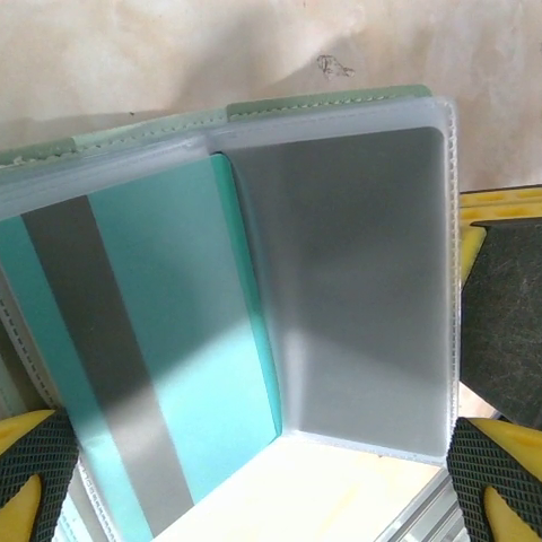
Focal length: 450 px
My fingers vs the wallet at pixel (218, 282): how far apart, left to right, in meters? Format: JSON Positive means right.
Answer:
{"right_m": -0.011}
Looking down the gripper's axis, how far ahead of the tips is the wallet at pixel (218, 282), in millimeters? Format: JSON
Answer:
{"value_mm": 25}
